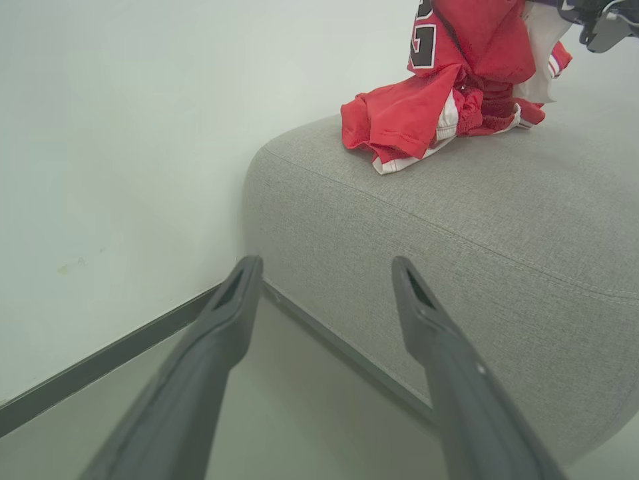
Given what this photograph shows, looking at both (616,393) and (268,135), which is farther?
(268,135)

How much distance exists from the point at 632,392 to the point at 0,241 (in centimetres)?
66.6

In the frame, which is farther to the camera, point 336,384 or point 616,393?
point 336,384

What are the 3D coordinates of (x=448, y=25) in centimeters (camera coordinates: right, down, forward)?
(14.7, -24.5, 36.2)

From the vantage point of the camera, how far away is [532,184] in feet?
1.162

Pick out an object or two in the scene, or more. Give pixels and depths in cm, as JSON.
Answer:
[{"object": "dark baseboard", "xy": [64, 386], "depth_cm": 47.5}, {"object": "seat", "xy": [496, 221], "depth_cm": 31.6}]

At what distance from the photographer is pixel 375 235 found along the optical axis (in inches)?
14.35

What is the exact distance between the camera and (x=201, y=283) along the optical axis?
606mm

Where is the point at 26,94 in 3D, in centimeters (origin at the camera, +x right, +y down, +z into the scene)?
(-30.8, -15.4, 33.0)

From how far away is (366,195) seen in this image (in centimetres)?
37.8

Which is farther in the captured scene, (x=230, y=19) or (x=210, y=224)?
(x=210, y=224)

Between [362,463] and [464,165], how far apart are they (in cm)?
42.0

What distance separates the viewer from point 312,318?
50.8 cm

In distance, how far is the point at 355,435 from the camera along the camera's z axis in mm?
456

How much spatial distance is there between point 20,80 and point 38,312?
0.288 meters

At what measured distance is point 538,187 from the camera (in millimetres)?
350

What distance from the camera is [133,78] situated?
39.7 cm

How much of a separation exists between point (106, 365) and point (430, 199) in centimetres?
56.3
